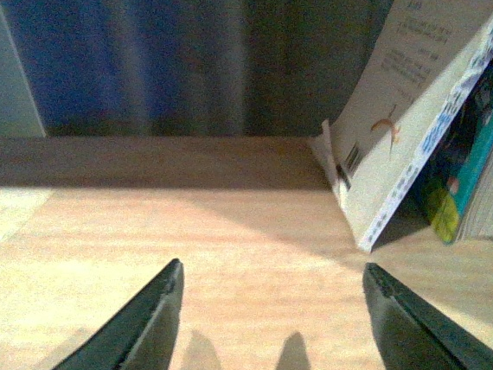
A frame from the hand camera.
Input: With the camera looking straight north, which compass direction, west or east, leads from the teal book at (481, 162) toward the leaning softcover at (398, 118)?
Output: West.
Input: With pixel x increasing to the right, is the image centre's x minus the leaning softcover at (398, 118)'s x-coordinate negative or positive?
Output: Negative.
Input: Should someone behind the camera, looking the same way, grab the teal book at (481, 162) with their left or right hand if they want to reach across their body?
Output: Left.
